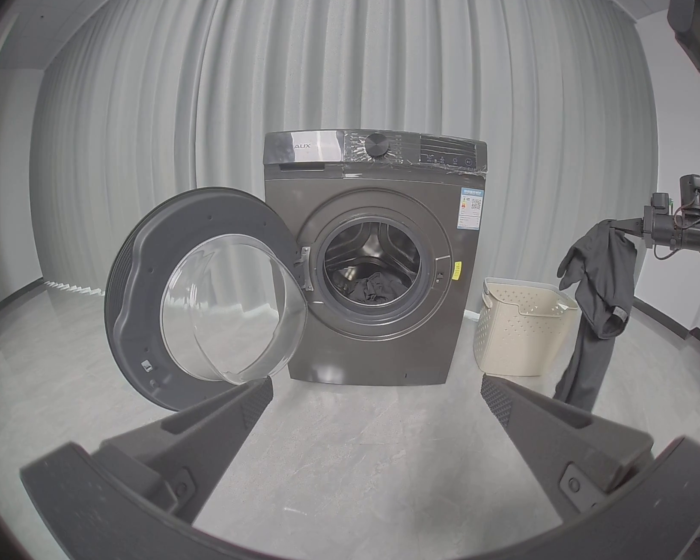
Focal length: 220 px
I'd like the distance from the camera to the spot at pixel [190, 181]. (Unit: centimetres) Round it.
101

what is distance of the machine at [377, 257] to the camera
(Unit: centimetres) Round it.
92

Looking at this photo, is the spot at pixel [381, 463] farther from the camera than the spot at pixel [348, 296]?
No

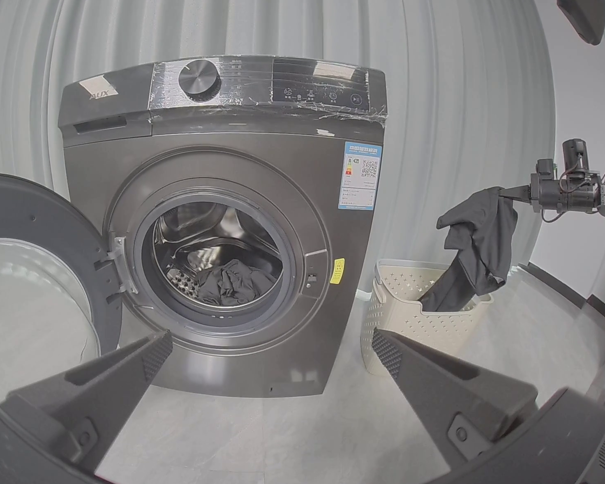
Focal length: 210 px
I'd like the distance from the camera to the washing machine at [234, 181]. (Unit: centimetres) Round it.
32

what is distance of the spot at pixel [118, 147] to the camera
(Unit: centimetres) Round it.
25

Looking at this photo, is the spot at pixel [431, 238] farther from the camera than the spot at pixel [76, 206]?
Yes

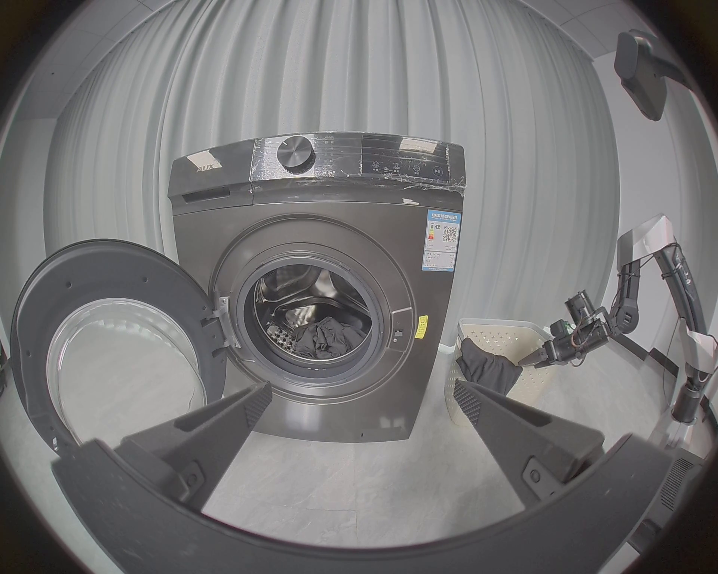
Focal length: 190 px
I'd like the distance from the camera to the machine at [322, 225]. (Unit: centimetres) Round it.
33

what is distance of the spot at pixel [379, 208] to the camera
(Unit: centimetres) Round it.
31

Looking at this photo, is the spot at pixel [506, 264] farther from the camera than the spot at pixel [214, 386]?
Yes

